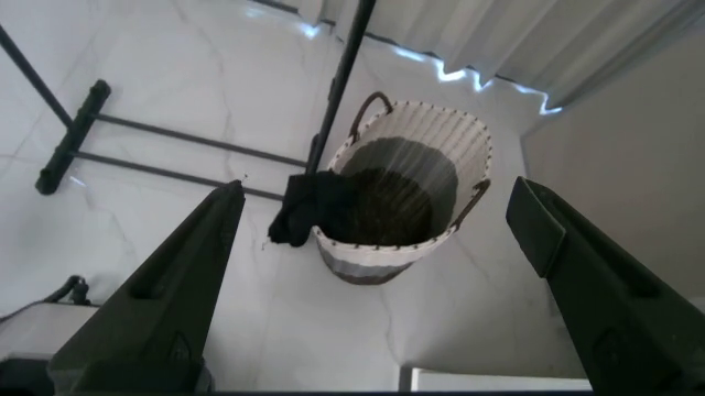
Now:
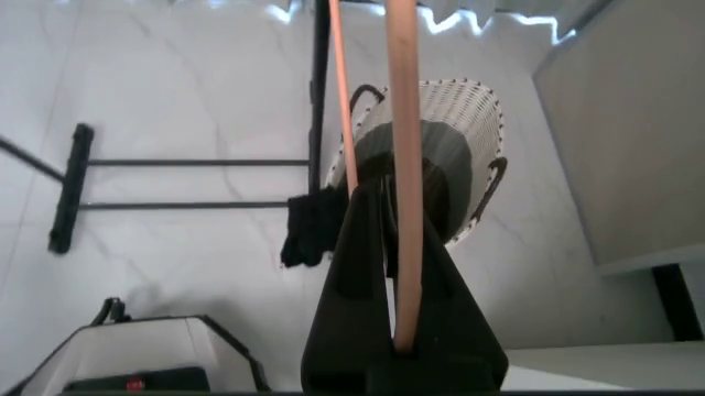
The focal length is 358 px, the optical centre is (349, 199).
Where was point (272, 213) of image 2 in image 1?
[261, 203]
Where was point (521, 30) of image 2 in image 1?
[516, 96]
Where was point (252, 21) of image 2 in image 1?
[282, 32]
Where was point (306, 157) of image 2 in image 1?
[305, 159]
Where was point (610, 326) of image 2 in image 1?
[558, 376]
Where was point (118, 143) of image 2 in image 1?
[131, 106]
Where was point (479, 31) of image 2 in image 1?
[480, 88]
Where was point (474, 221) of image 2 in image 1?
[453, 228]
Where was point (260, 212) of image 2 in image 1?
[250, 199]
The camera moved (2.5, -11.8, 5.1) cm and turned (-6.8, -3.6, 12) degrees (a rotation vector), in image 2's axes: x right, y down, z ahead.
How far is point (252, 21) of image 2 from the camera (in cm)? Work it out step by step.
Same point in image 1: (282, 32)
Lens distortion: small
Corrected for the turn = (282, 32) rotated by (6.8, 3.6, -12) degrees = (262, -3)
Shift in y = -3 - 21 = -24 px
Pixels from centre = -3 - 199 = -202 px
Depth = (focal length * move down - pixels from centre * move ahead) / shift = (358 * (-11.8) - (-202) * 5.1) / (-24) = (-4224.4 - (-1030.2)) / (-24) = -3194.2 / (-24) = 133.1 cm
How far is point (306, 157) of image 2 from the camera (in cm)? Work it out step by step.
Same point in image 1: (305, 159)
Lens distortion: small
Corrected for the turn = (305, 159) rotated by (6.8, 3.6, -12) degrees = (315, 124)
Shift in y = 124 - 157 = -33 px
Pixels from centre = 124 - 199 = -75 px
Depth = (focal length * move down - pixels from centre * move ahead) / shift = (358 * (-11.8) - (-75) * 5.1) / (-33) = (-4224.4 - (-382.5)) / (-33) = -3841.9 / (-33) = 116.4 cm
